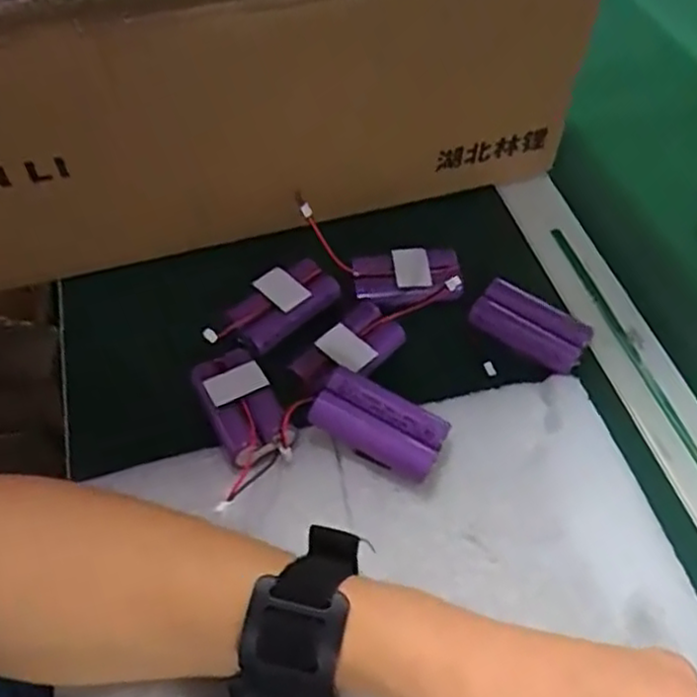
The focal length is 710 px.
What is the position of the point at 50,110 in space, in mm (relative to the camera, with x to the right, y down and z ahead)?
(-152, -122, 363)

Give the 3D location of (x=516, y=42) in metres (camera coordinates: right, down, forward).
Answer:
(0.093, -0.170, 0.393)

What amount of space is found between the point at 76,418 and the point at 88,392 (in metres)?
0.030

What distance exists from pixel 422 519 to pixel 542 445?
76mm

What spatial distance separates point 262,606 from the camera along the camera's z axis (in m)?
0.251

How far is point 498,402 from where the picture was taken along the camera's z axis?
382mm

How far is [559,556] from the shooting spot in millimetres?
333

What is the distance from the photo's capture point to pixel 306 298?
40.9cm

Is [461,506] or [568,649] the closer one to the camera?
[568,649]

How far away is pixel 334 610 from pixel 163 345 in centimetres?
30.3

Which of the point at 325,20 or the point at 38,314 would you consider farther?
the point at 38,314

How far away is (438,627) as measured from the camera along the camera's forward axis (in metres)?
0.254

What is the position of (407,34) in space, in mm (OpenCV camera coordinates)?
(30, -160, 361)

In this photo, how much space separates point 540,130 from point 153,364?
316 mm

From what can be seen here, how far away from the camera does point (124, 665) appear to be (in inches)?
10.85

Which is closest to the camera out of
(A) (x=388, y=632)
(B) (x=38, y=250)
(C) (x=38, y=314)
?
(A) (x=388, y=632)

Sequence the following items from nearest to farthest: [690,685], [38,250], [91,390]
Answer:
[690,685], [38,250], [91,390]

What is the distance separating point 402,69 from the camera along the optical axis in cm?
39.0

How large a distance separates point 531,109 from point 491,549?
27.8 cm

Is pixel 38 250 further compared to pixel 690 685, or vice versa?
pixel 38 250

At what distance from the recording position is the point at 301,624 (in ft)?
0.810

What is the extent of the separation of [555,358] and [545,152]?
171mm

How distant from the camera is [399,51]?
375 mm
